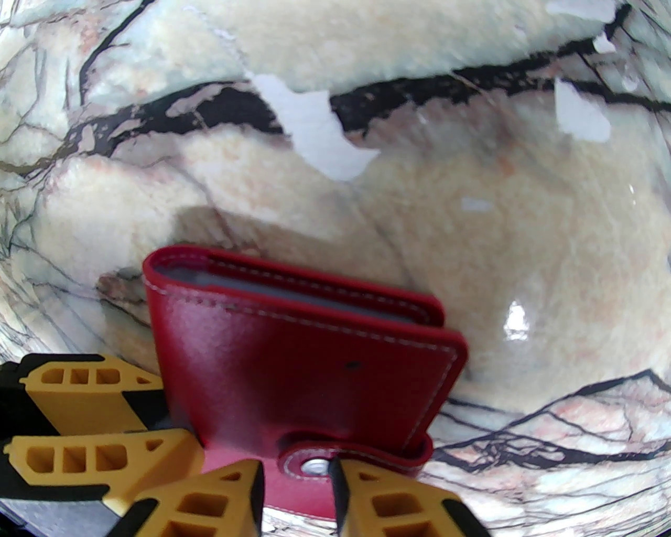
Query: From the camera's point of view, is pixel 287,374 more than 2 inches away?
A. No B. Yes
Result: B. Yes
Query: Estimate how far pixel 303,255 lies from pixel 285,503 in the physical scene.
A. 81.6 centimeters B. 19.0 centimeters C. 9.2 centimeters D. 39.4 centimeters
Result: C. 9.2 centimeters
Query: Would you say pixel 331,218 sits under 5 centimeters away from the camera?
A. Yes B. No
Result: B. No
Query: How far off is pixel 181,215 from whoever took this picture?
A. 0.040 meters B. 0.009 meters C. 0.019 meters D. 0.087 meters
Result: D. 0.087 meters
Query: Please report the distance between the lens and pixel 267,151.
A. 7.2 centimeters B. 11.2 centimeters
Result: A. 7.2 centimeters
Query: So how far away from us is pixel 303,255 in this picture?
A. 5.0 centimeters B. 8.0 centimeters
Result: B. 8.0 centimeters
